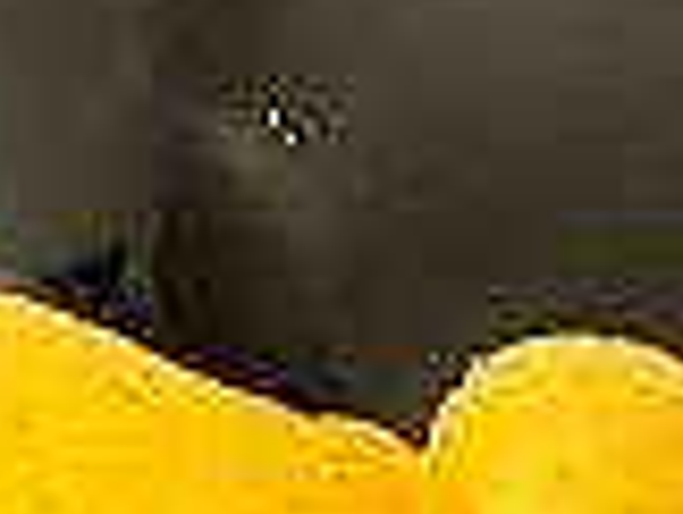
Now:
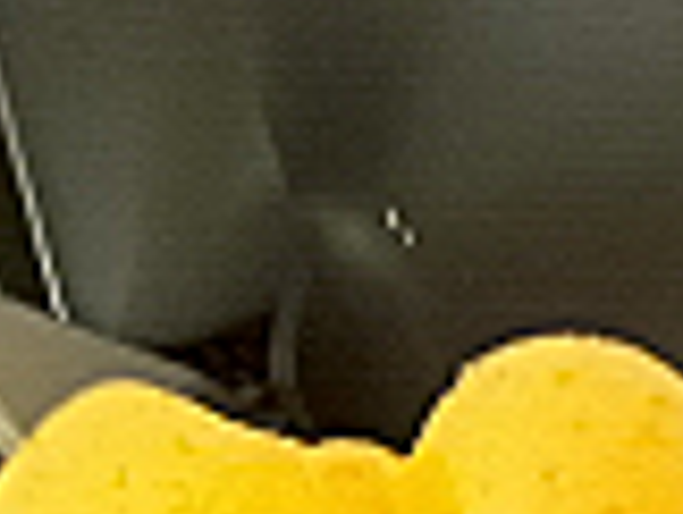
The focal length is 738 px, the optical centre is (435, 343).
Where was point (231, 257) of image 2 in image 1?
[93, 165]
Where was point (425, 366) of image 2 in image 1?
[308, 280]
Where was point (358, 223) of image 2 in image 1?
[230, 113]
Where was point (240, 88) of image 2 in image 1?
out of view
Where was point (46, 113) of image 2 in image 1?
out of view
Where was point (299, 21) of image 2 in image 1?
out of view
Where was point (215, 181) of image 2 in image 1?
[72, 76]
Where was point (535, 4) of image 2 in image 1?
out of view
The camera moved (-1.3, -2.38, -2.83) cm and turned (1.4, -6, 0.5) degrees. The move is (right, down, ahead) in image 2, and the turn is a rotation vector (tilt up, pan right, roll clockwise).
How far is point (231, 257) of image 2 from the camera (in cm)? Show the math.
Same point in image 1: (93, 165)
Lens distortion: small
Without the rotation = (93, 165) rotated by (-1.4, 6, -0.5) degrees = (183, 193)
Disparity in y = 193 - 257 = -64 px
Pixels from centre = 193 - 343 = -150 px
Depth = (focal length · move down - pixels from centre · move ahead) / disparity = (738 · (-2.38) - (-150) · (-2.83)) / (-64) = (-1756.44 - 424.5) / (-64) = -2180.94 / (-64) = 34.1 cm
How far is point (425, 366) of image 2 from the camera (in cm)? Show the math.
Same point in image 1: (308, 280)
Lens distortion: small
Without the rotation = (308, 280) rotated by (-1.4, 6, -0.5) degrees = (386, 300)
Disparity in y = 300 - 366 = -66 px
Pixels from centre = 300 - 343 = -43 px
Depth = (focal length · move down - pixels from centre · move ahead) / disparity = (738 · (-2.38) - (-43) · (-2.83)) / (-66) = (-1756.44 - 121.69) / (-66) = -1878.13 / (-66) = 28.5 cm
